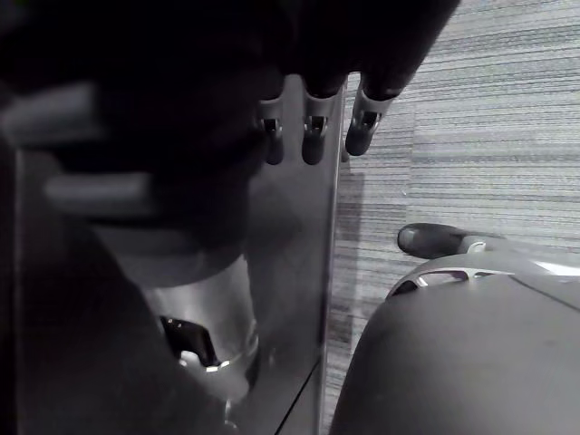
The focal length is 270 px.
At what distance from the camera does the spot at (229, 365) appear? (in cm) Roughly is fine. Roughly 10 cm.
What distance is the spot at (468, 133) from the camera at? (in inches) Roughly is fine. The depth is 21 in.
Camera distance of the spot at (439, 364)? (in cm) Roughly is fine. 9 cm or so.
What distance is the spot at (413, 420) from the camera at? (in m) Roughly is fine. 0.10 m from the camera.
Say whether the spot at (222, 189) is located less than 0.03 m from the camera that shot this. No.
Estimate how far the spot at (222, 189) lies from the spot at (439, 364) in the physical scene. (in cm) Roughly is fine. I'd say 9 cm.
